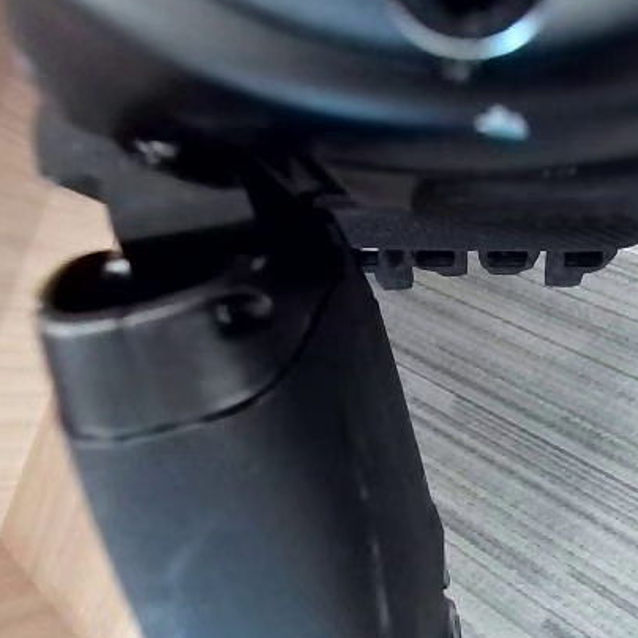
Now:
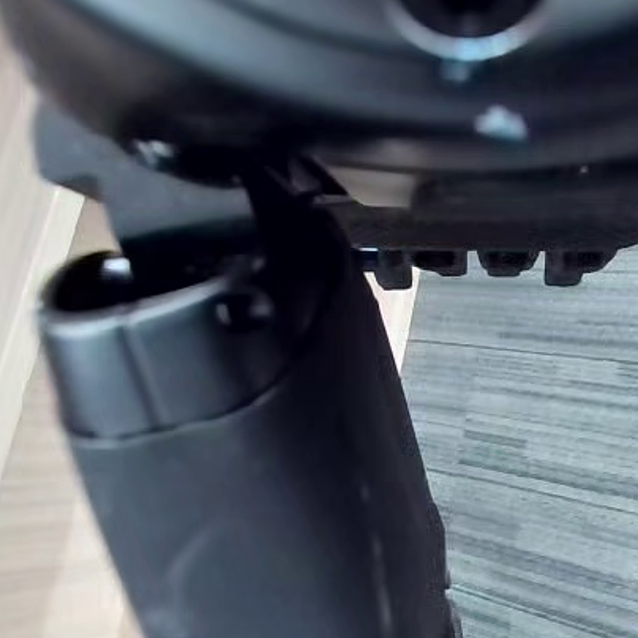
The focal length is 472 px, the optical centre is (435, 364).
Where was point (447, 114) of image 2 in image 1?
on the gripper
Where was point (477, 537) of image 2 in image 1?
hidden
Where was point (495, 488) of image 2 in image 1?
hidden
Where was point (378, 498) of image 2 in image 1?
on the gripper
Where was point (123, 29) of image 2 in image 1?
on the gripper
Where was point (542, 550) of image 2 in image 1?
hidden
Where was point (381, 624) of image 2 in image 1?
on the gripper
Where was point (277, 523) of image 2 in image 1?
on the gripper
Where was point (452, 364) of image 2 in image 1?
hidden
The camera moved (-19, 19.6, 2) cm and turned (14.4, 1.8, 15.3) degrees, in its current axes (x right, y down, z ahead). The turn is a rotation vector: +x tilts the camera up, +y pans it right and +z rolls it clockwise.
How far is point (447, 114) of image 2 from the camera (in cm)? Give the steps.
In image 1: it moves with the camera, so can't triangulate
Depth ~ 4.2 cm
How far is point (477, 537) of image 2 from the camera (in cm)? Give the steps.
In image 1: hidden, so can't triangulate
Depth ~ 63.6 cm
